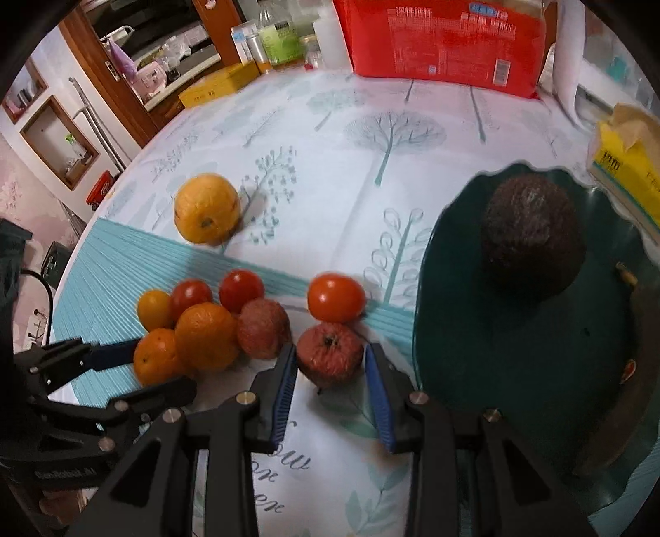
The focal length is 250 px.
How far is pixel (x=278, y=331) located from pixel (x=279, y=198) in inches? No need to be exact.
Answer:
about 4 in
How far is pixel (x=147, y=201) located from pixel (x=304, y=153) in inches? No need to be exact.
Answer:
about 9 in
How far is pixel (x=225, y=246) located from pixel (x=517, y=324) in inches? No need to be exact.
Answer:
about 8 in
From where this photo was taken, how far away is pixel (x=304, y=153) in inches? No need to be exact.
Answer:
about 8 in
